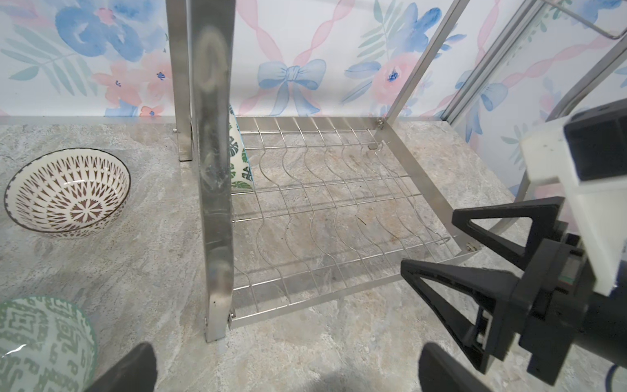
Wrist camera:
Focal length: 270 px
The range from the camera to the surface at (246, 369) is 288 mm.
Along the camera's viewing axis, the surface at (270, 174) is 468 mm out.
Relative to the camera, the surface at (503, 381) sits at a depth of 380 mm.
